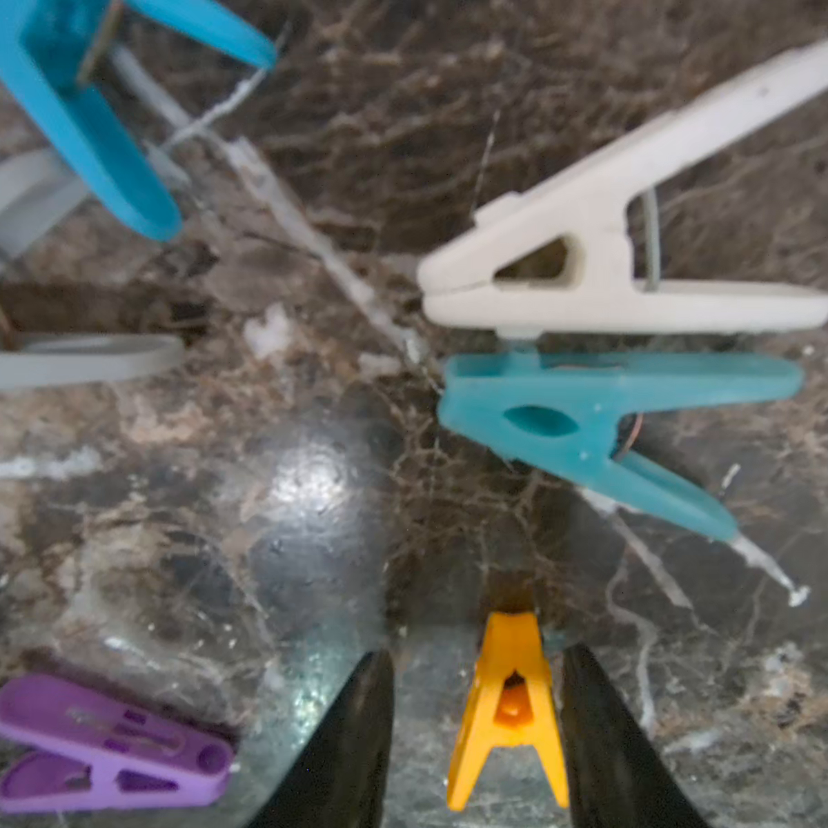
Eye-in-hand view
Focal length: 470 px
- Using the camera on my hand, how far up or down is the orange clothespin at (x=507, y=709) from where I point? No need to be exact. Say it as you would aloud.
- six millimetres down
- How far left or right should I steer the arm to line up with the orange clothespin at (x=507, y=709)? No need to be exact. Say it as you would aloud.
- six millimetres right
